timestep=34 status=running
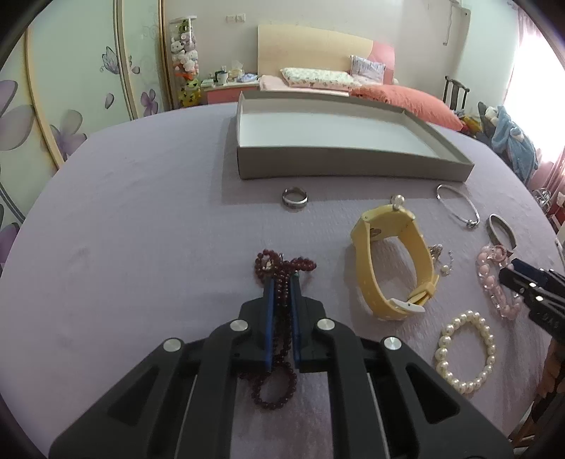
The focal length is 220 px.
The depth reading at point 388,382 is 4.8cm.
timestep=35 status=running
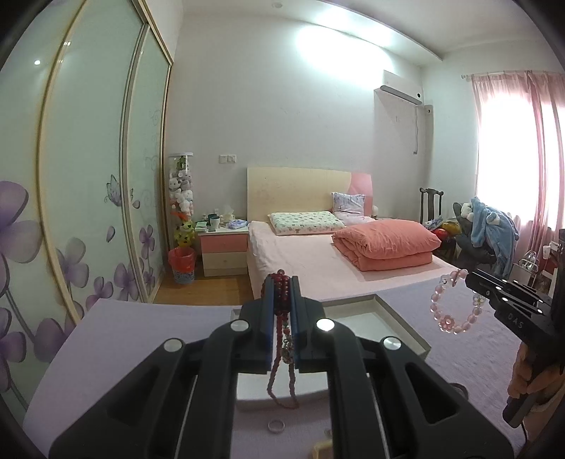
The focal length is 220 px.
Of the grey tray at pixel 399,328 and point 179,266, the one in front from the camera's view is the grey tray at pixel 399,328.
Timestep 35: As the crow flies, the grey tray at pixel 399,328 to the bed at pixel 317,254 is 117.5cm.
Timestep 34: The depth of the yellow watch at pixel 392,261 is 14.9cm.
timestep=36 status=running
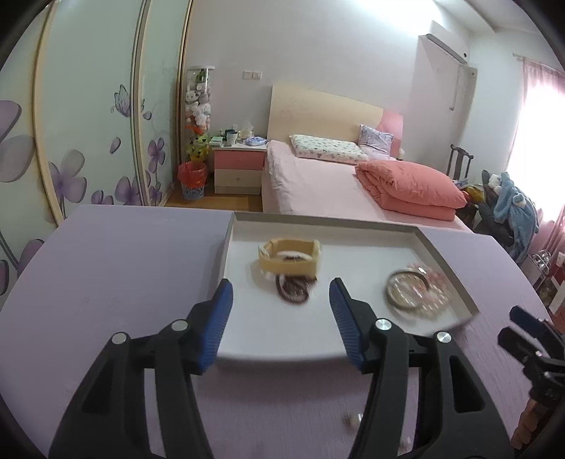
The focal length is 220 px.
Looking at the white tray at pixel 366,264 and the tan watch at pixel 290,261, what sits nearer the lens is the tan watch.
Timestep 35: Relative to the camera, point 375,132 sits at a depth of 236.4cm.
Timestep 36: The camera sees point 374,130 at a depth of 191.6cm.
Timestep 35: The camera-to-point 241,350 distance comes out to 6.7cm.
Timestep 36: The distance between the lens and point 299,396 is 14.5cm.
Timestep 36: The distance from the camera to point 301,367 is 16.1cm.
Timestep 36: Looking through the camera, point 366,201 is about 121.7cm away.
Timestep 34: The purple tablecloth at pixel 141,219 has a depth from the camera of 16.3cm.
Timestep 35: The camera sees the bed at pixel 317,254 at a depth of 153.0cm.
